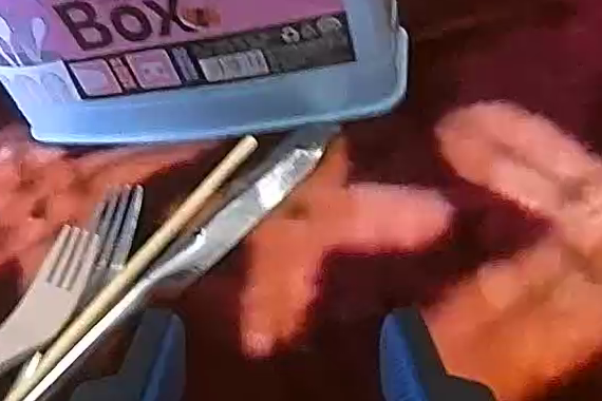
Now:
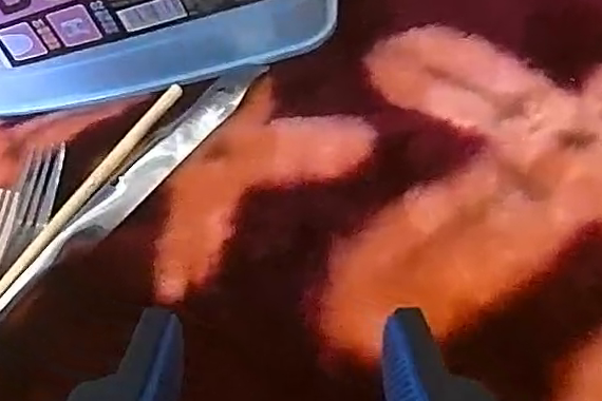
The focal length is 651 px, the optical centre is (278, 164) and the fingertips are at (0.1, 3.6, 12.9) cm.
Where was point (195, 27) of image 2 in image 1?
[274, 82]
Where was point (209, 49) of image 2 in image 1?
[284, 103]
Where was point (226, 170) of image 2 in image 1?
[307, 230]
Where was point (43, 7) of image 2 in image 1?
[124, 48]
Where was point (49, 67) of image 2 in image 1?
[119, 104]
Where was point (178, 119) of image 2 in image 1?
[255, 172]
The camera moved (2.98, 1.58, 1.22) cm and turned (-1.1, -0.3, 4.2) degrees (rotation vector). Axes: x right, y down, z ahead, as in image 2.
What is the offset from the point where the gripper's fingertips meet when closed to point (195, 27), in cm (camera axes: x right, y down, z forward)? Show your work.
Match in image 1: (274, 82)
Lens distortion: small
Without the rotation = (274, 82) rotated by (1.1, 0.3, -4.2) degrees = (271, 70)
Shift in x = 271 - 195 = 76 px
Pixels from centre = 271 - 278 = -7 px
Depth = (focal length * move right - pixels from centre * move ahead) / shift = (651 * 2.98 - (-7) * 1.22) / 76 = (1939.98 - (-8.54)) / 76 = 1948.52 / 76 = 25.6 cm
Right of the camera = (x - centre x) * depth / focal length = (195 - 278) * 25.6 / 651 = -3.3 cm
Down from the camera = (y - centre y) * depth / focal length = (27 - 164) * 25.6 / 651 = -5.4 cm
From the fingertips = (right, down, depth) - fingertips = (-3.3, -5.4, 25.6) - (0.1, 3.6, 12.9) = (-3.4, -9.0, 12.7) cm
Is that point where the fingertips would close? no
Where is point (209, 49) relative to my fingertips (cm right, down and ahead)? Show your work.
Match in image 1: (284, 103)
Lens distortion: small
Without the rotation = (284, 103) rotated by (1.1, 0.3, -4.2) degrees = (282, 90)
Shift in x = 282 - 209 = 73 px
Pixels from centre = 282 - 278 = 4 px
Depth = (focal length * move right - pixels from centre * move ahead) / shift = (651 * 2.98 - 4 * 1.22) / 73 = (1939.98 - 4.88) / 73 = 1935.1 / 73 = 26.5 cm
Right of the camera = (x - centre x) * depth / focal length = (209 - 278) * 26.5 / 651 = -2.8 cm
Down from the camera = (y - centre y) * depth / focal length = (49 - 164) * 26.5 / 651 = -4.7 cm
From the fingertips = (right, down, depth) - fingertips = (-2.8, -4.7, 26.5) - (0.1, 3.6, 12.9) = (-2.9, -8.3, 13.6) cm
Is that point where the fingertips would close? no
